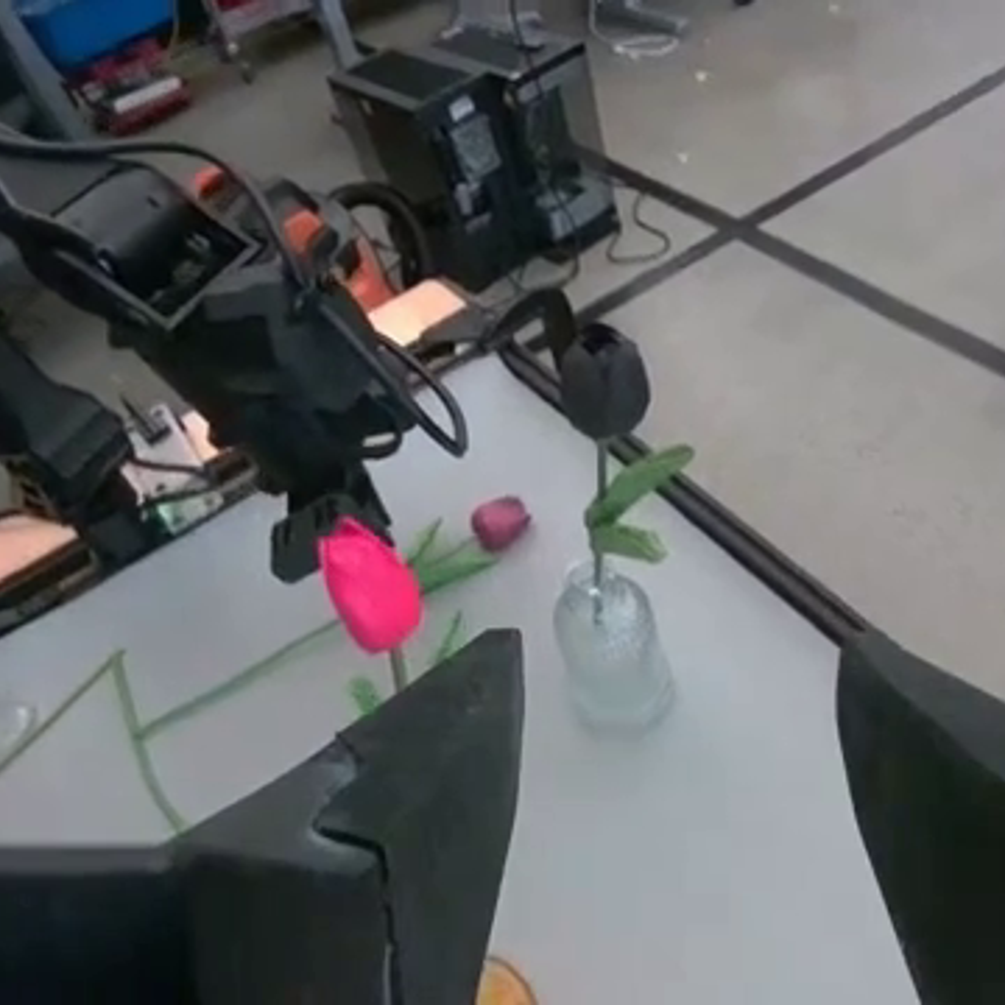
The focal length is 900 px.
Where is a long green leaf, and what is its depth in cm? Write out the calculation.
Position in the image: (657, 470)
Edge pixels: (587, 520), (684, 446)
Size in pixels = √((684 - 587)² + (520 - 446)²) = 122 px
Real size ≈ 5.5 cm
Depth = focal length · real size / size in pixels = 900 · 5.5 / 122 = 40.6 cm
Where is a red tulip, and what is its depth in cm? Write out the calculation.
Position in the image: (369, 584)
Edge pixels: (335, 604), (402, 564)
Size in pixels = √((402 - 335)² + (604 - 564)²) = 78 px
Real size ≈ 2.5 cm
Depth = focal length · real size / size in pixels = 900 · 2.5 / 78 = 28.8 cm
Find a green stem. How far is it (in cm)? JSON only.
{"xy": [124, 685], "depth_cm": 67.8}
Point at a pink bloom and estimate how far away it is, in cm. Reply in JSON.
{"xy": [501, 517], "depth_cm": 69.2}
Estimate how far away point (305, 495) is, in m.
0.549
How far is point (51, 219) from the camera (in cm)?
42.4
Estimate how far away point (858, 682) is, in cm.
9.9
